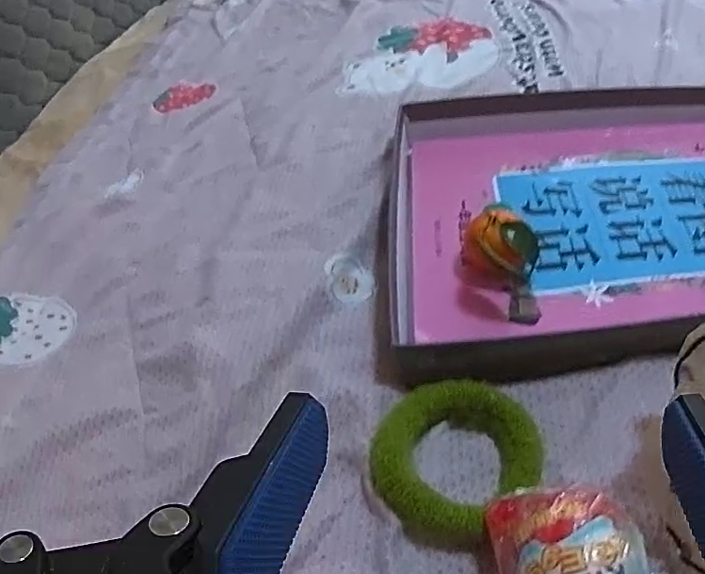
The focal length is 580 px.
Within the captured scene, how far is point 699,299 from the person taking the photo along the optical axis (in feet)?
0.93

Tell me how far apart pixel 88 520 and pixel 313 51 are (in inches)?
19.10

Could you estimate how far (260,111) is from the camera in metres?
0.51

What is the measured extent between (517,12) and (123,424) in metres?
0.56

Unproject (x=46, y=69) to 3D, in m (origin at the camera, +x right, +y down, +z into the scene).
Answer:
(-0.454, -0.287, 0.705)

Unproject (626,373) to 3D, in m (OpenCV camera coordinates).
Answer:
(0.132, 0.045, 0.261)

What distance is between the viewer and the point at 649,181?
35.6cm

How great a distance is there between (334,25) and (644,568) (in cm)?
60.1

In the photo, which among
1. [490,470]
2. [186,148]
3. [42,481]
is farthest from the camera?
[186,148]

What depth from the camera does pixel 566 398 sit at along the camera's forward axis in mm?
264

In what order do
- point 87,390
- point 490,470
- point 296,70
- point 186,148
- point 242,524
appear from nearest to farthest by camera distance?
point 242,524, point 490,470, point 87,390, point 186,148, point 296,70

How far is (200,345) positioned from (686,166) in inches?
13.66

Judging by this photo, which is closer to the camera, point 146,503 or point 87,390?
point 146,503

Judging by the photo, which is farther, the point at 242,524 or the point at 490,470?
the point at 490,470

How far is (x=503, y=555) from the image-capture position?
0.638 feet

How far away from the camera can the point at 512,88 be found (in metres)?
0.47

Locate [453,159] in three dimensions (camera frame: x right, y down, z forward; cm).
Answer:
(7.2, -9.2, 41.0)

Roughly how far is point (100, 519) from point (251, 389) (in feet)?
0.35

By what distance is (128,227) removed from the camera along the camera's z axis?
418 millimetres

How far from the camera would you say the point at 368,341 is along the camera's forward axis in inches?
12.14

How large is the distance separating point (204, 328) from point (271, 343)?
46 mm

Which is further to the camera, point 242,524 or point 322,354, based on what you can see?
point 322,354

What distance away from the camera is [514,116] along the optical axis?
0.42 m
